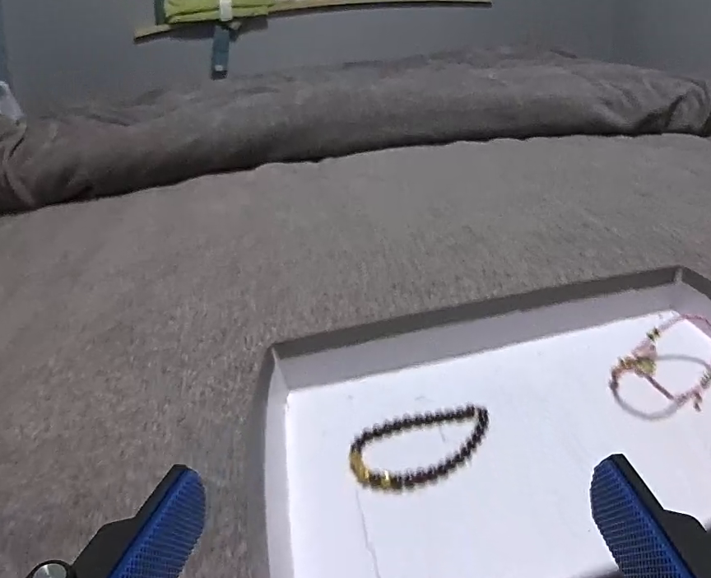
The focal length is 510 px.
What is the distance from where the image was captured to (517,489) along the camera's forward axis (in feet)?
0.69

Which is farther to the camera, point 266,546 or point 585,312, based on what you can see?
point 585,312

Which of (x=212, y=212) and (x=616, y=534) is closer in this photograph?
(x=616, y=534)

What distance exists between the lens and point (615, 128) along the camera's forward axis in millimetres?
813

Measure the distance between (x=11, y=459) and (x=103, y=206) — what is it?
54.7cm

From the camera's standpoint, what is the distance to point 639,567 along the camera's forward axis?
73 millimetres

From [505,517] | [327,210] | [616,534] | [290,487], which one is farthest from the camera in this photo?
[327,210]

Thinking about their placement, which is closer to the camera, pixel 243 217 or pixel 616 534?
pixel 616 534

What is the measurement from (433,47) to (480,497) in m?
2.32

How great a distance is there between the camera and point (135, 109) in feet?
3.11

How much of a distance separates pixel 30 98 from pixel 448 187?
221.5 centimetres

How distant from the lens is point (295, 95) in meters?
0.81

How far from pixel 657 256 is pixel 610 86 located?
612mm

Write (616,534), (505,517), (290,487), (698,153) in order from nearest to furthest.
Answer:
(616,534), (505,517), (290,487), (698,153)

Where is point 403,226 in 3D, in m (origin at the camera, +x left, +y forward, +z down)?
(-0.048, 0.510, -0.064)

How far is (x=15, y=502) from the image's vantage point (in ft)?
0.74

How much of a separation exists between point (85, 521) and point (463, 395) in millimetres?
219

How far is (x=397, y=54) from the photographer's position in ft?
7.06

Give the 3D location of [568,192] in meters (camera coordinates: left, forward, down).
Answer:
(-0.252, 0.564, -0.120)

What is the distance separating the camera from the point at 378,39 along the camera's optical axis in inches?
83.12

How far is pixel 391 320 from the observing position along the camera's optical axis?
0.29 meters

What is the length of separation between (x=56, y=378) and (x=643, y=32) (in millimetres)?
2581

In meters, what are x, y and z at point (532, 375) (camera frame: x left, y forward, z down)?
(-0.103, 0.280, 0.050)
